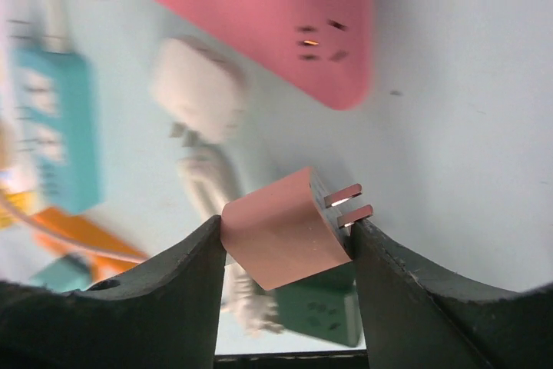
(1) To push the orange power strip @ (74, 227) out of the shot without it ever being centred, should the camera turn left or right?
Solution: right
(2) In which direction, rightward or leftward from the camera, would a sideways sweep of the orange power strip @ (74, 227) bring it into contact with the white plug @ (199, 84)?
Solution: rightward
(3) Leave the rightmost of the two items and take the other. Which one gets taken, the white plug or the pink power strip @ (306, 38)?
Solution: the white plug
(4) Is it correct to say that the orange power strip @ (74, 227) sits nearer to the camera than the white plug?
Solution: no
